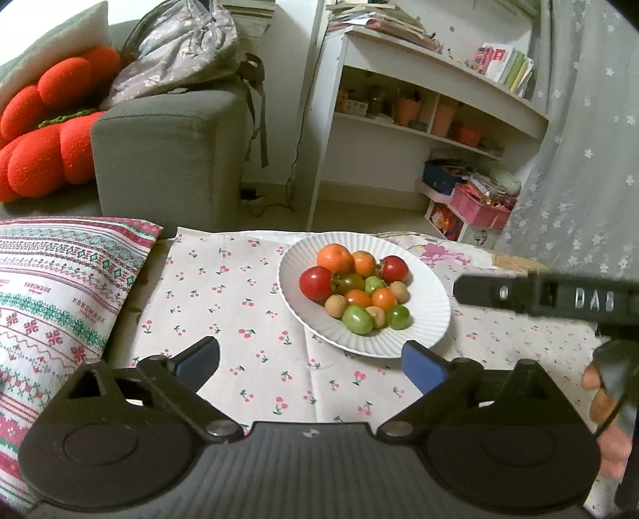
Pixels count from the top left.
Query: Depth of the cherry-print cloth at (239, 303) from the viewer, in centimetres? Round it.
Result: 34 cm
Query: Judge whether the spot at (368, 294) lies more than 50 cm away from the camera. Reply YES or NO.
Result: NO
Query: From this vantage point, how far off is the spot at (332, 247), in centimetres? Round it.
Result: 36 cm
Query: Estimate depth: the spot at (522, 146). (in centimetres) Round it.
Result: 102 cm
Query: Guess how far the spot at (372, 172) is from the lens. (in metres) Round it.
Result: 1.35 m
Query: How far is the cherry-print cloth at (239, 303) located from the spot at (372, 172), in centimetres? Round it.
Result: 120 cm
